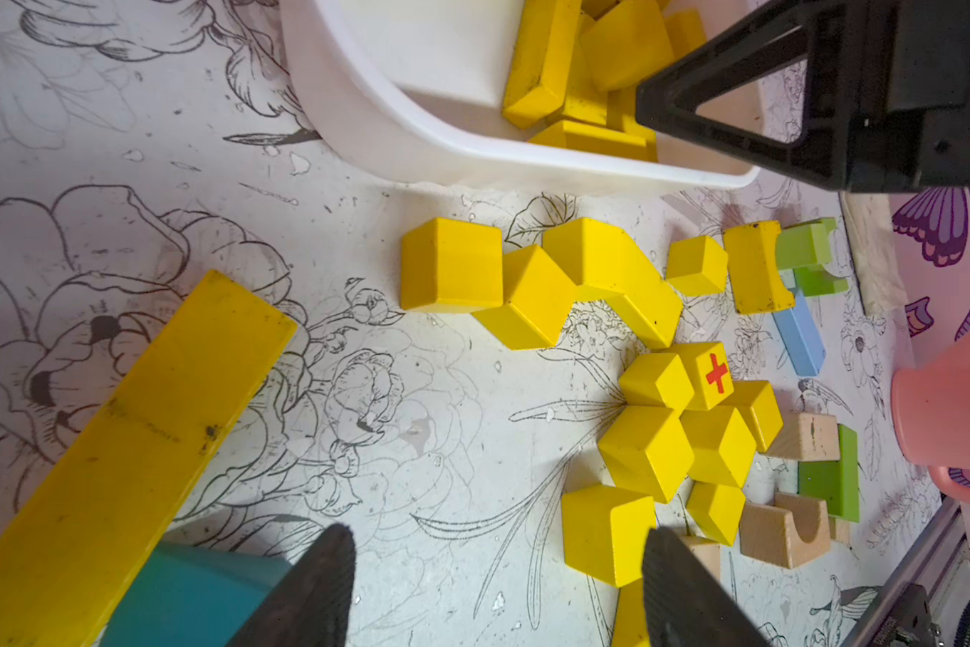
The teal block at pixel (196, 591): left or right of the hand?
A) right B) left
B
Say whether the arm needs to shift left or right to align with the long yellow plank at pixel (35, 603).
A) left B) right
A
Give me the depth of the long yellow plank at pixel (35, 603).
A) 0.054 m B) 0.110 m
B
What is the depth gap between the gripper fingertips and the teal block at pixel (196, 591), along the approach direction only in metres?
0.017 m
